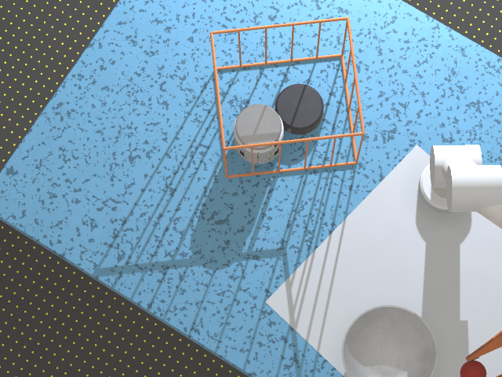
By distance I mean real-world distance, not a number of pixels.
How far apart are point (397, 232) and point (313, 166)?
18.5cm

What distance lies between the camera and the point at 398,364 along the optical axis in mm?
2323

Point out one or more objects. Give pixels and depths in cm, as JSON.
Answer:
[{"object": "jar", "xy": [258, 131], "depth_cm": 233.0}]

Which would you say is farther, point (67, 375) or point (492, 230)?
point (67, 375)

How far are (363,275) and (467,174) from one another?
1.291ft

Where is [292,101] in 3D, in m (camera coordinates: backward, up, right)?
(-2.406, 0.151, 0.072)

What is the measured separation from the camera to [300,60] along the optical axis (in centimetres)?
245.6

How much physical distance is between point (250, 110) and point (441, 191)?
34.9cm

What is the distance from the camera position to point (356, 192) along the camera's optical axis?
7.879 ft

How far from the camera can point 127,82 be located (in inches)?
96.68

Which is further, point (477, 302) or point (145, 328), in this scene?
point (145, 328)

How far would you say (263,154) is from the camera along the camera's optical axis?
235.1cm

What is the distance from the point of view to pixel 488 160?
2.413m

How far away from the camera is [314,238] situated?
93.80 inches

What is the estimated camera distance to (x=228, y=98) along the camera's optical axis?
2446mm

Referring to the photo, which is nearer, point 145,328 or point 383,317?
point 383,317

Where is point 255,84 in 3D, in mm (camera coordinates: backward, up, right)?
(-2452, 184, 8)

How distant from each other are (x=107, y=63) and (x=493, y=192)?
0.786m
